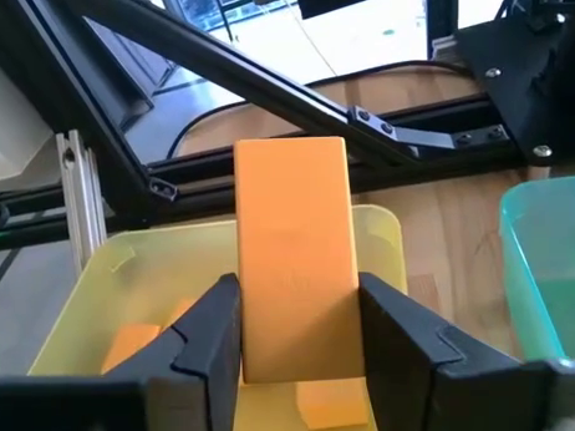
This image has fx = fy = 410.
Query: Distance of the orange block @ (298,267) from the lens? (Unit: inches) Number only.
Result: 3.9
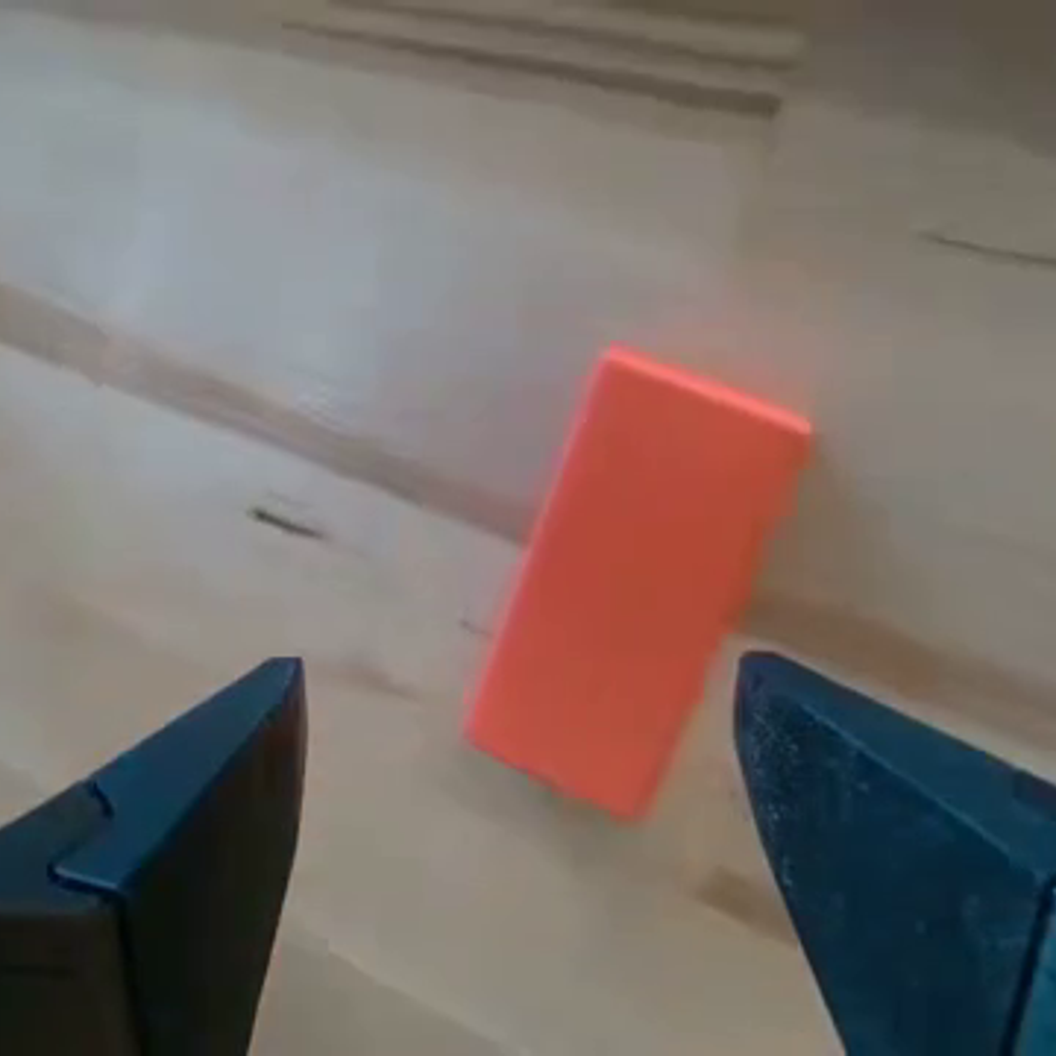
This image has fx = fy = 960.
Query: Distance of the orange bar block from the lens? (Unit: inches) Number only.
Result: 5.0
